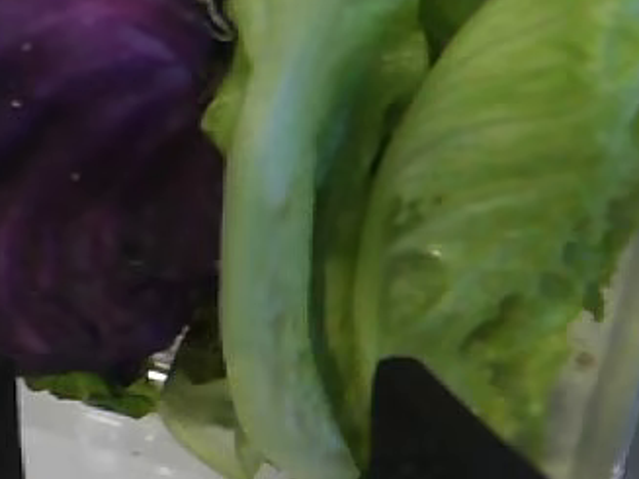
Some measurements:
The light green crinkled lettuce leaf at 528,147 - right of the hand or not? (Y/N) Y
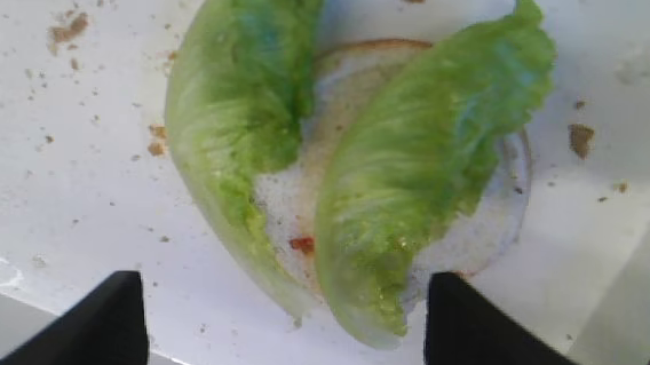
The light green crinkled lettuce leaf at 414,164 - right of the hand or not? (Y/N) Y
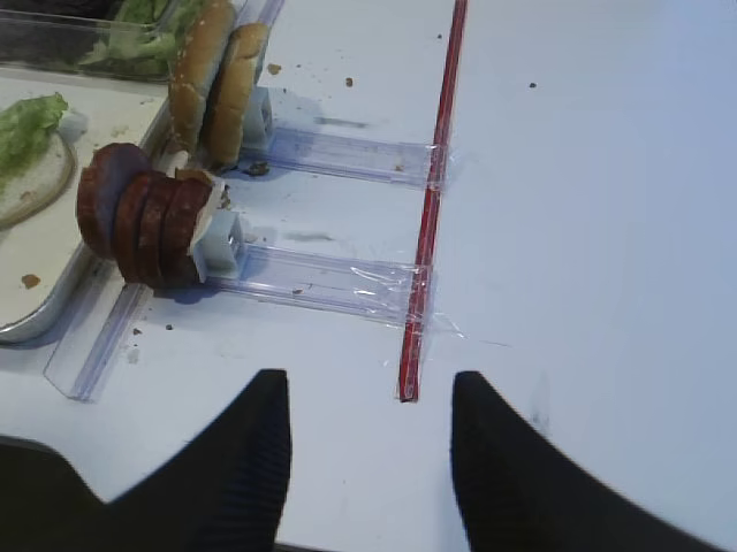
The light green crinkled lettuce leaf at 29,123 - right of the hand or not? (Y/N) N
